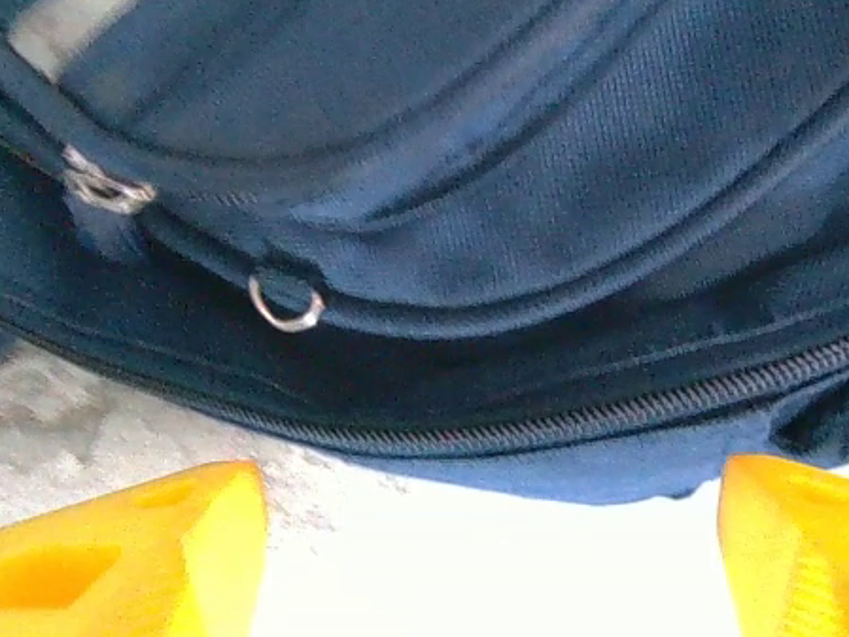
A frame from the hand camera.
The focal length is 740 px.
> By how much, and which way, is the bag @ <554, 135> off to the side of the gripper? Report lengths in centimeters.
1.1 cm to the right
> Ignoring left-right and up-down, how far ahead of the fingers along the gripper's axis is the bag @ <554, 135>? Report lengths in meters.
0.046 m
